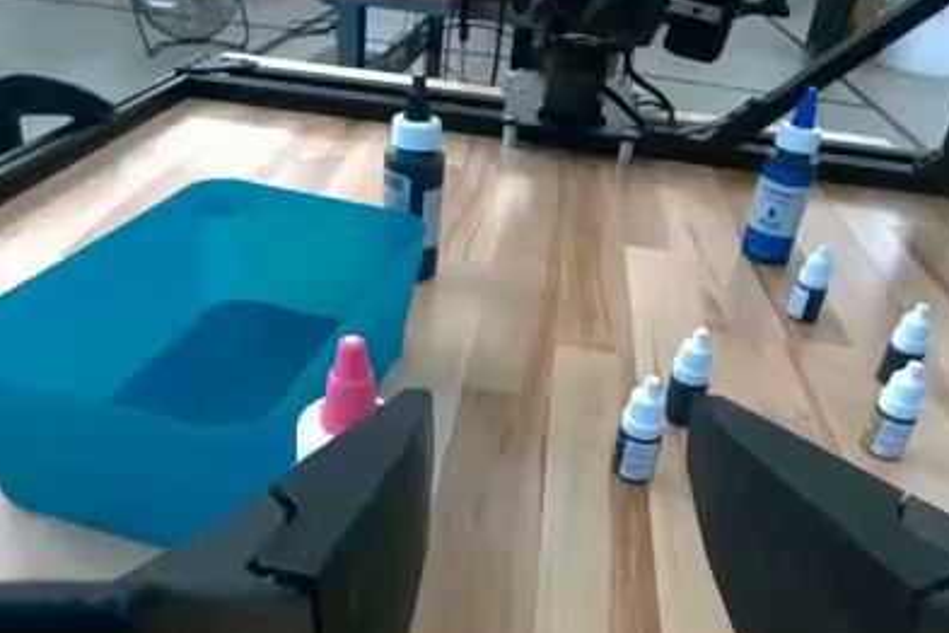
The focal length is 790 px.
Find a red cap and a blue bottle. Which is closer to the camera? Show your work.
Red cap: at (351, 382), depth ≈ 19.5 cm
Blue bottle: at (786, 172), depth ≈ 51.3 cm
Compare the depths: 19.5 < 51.3
Answer: red cap
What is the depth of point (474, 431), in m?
0.354
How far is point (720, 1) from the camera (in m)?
0.494
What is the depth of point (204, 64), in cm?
77.6
